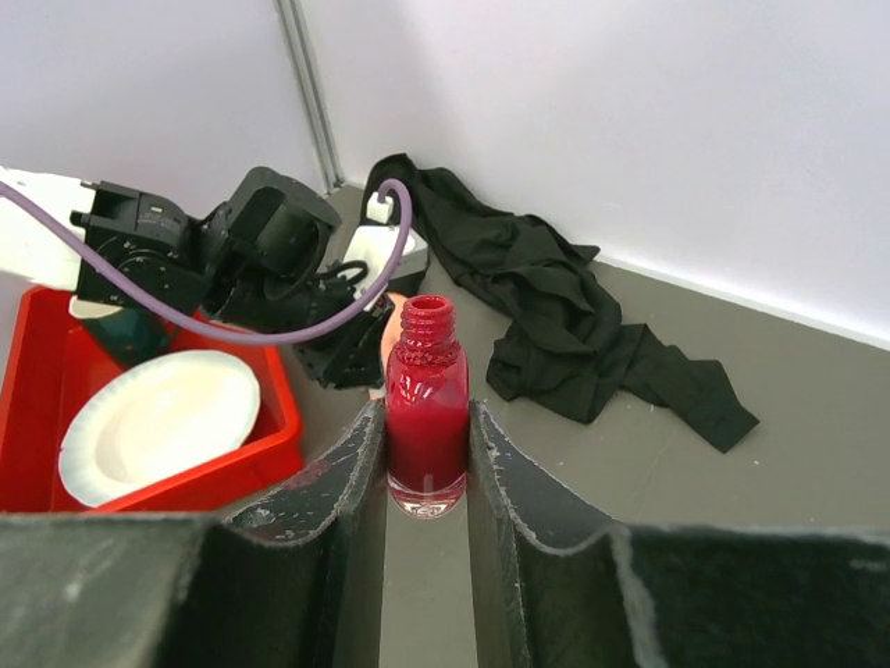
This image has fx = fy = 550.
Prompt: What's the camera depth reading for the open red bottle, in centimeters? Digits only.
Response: 12.3

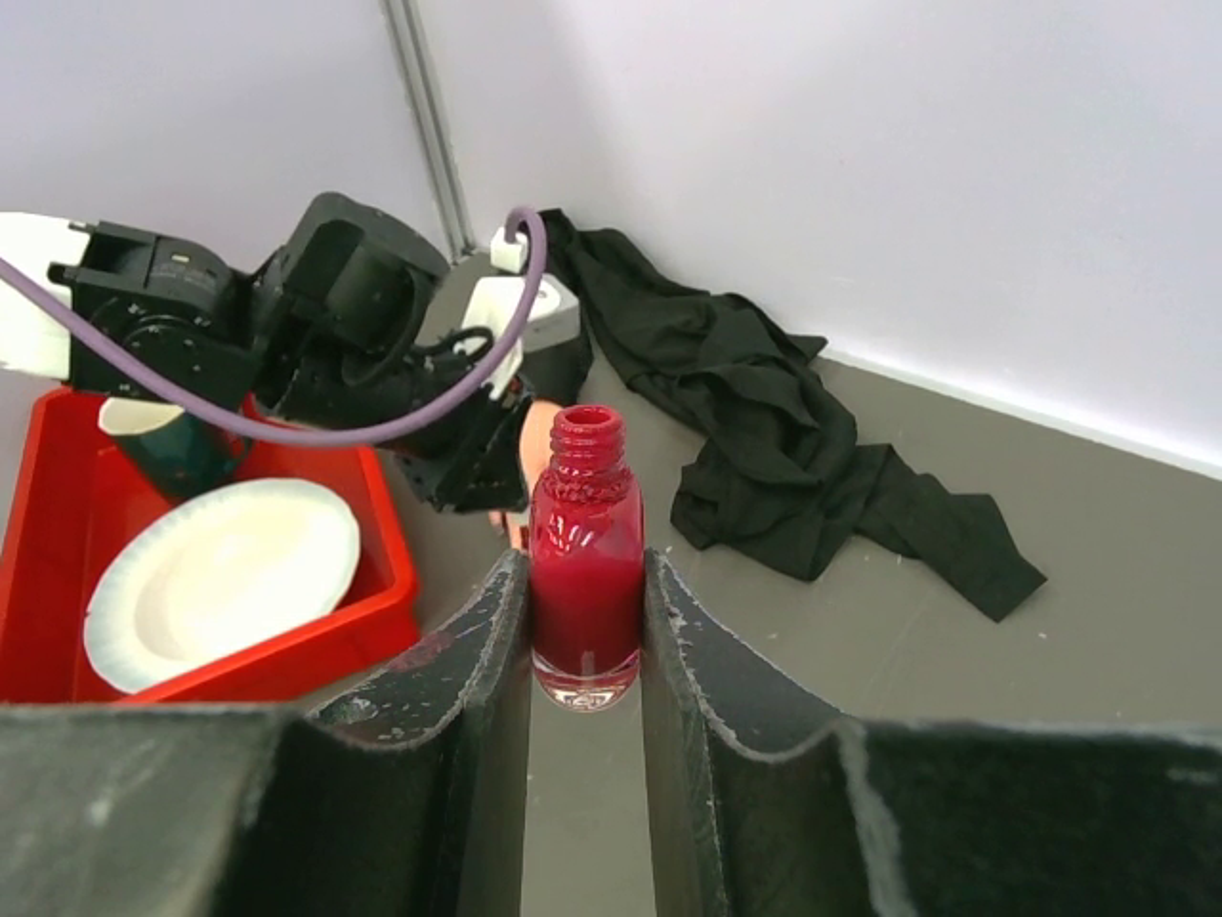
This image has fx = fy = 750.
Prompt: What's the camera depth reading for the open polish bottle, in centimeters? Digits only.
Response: 12.2

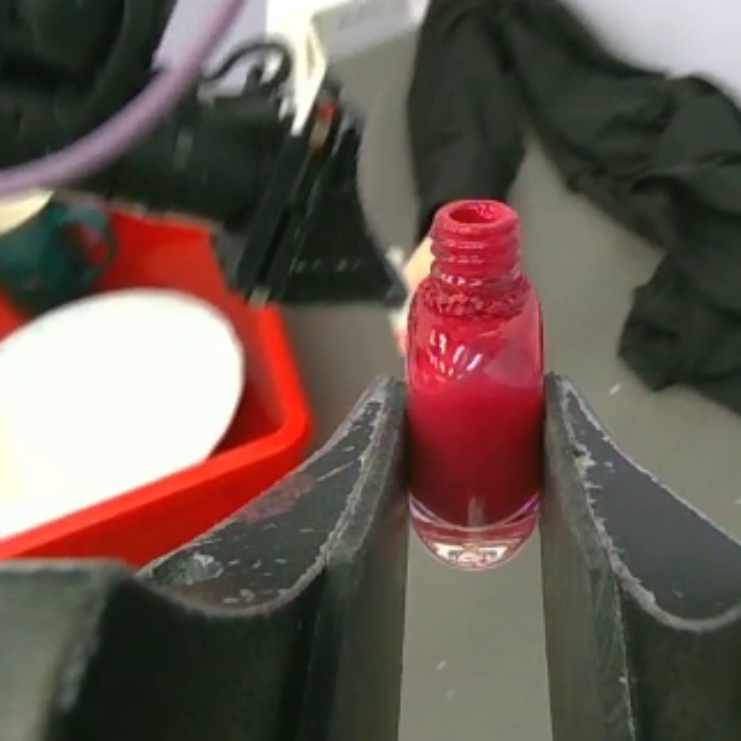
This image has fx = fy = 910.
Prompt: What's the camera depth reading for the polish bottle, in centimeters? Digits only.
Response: 11.9

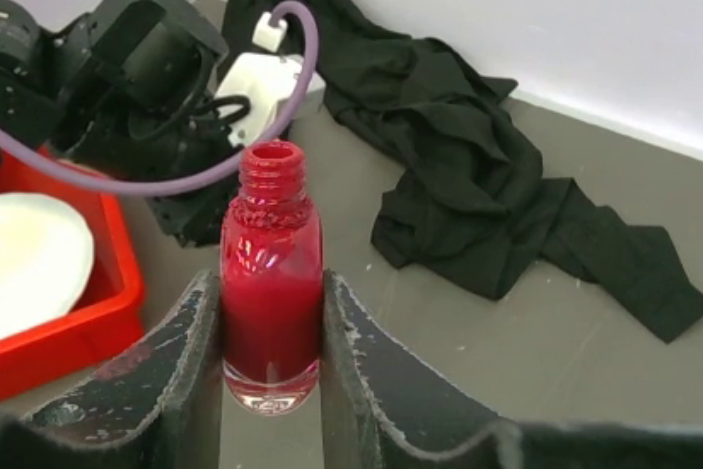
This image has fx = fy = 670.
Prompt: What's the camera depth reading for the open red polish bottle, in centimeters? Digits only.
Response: 12.2

